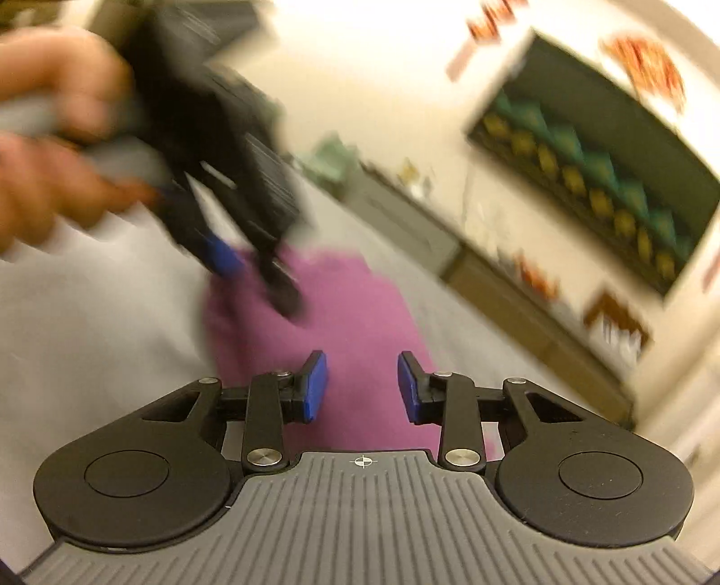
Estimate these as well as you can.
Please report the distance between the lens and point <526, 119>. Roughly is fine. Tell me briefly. The z-distance from the camera to point <526, 119> is 55 inches.
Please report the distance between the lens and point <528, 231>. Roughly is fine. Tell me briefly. The z-distance from the camera to point <528, 231> is 63 inches.
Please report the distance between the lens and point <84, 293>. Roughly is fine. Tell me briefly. The z-distance from the camera to point <84, 293> is 7 inches.
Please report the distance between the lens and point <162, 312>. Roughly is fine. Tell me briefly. The z-distance from the camera to point <162, 312> is 8 inches.
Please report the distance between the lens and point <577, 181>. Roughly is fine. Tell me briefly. The z-distance from the camera to point <577, 181> is 53 inches.
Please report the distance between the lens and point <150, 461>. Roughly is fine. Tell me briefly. The z-distance from the camera to point <150, 461> is 2 inches.
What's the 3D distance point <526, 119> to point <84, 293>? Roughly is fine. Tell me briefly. distance from point <526, 119> to point <84, 293> is roughly 71 inches
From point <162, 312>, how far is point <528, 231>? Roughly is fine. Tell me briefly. The vector from point <162, 312> to point <528, 231> has a length of 69 inches.
